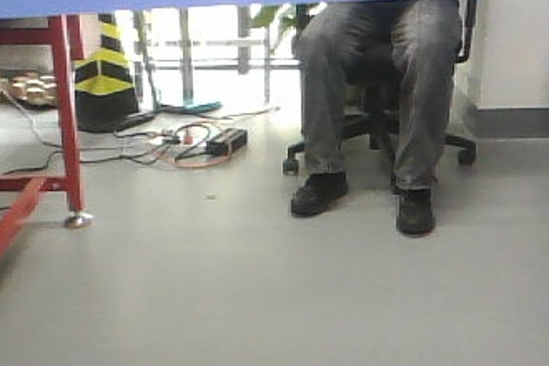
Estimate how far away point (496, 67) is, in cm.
293.4
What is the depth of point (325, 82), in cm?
241.1
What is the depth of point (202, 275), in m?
2.077
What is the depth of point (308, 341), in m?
1.809
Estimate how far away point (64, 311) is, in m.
1.931
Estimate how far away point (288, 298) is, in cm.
200.6
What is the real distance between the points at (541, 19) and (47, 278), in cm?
189.1
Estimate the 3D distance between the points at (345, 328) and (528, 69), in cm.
156.9
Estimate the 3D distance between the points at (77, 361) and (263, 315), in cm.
45.8
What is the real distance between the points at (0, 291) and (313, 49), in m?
1.123
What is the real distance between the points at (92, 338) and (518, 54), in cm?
191.2
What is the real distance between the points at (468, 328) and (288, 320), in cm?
40.8
